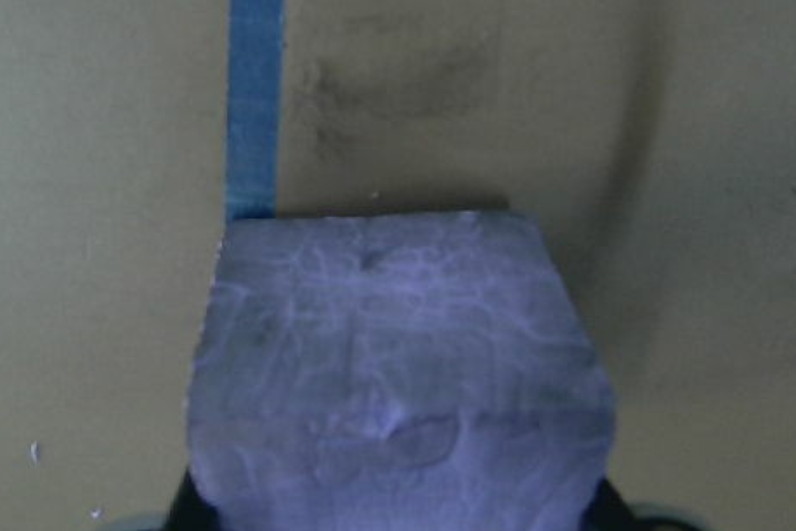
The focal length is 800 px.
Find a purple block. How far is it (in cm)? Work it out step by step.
Position in the image: (399, 419)
Opposite edges: (189, 395), (613, 395)
Size in pixels = 613 − 189 = 424 px
Actual size ≈ 6.2 cm
Depth = focal length × actual size / size in pixels = 800 × 6.2 / 424 = 11.7 cm
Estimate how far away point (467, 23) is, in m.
0.15
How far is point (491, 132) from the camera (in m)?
0.16
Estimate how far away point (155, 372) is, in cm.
18.0
